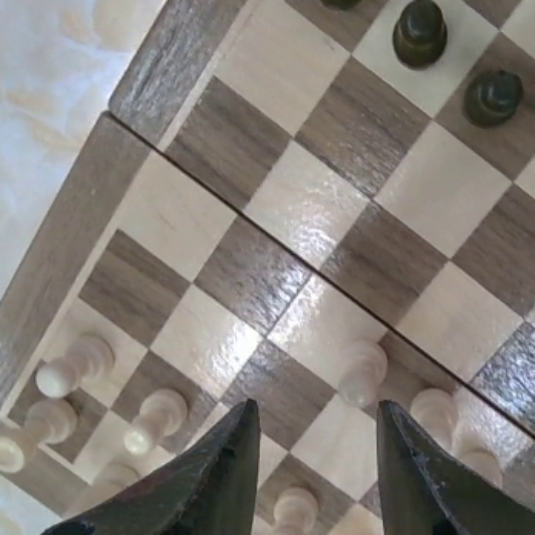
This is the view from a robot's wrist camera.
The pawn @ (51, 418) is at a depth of 21 cm.
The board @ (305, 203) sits 7 cm from the gripper's fingertips.
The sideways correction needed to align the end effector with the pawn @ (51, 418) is 10 cm left.
